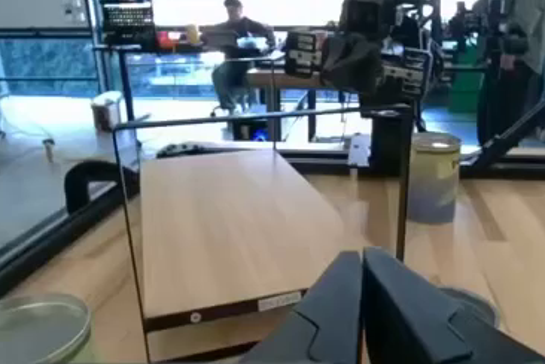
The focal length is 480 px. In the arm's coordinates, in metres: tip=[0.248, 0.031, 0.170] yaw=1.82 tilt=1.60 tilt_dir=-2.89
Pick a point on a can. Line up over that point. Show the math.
Can: pixel (30, 330)
Spot straight below the gripper: below the picture
Error right in the picture ≈ -0.155 m
Error up in the picture ≈ 0.111 m
Picture right, in the arm's axes = (cos(yaw), sin(yaw)) = (cos(1.82), sin(1.82)) = (-0.247, 0.969)
Picture up, in the arm's axes = (-sin(yaw), cos(yaw)) = (-0.969, -0.247)
Move = error right × picture right + error up × picture up = -0.155 × (-0.247, 0.969) + 0.111 × (-0.969, -0.247) = (-0.069, -0.178) m
Goal = tip + move = (0.248, 0.031) + (-0.069, -0.178) = (0.179, -0.147) m
Distance to move = √((-0.069)² + (-0.178)²) = 0.191 m
Lined up already (within 0.02 m)? 0.191 ≥ 0.02, so no
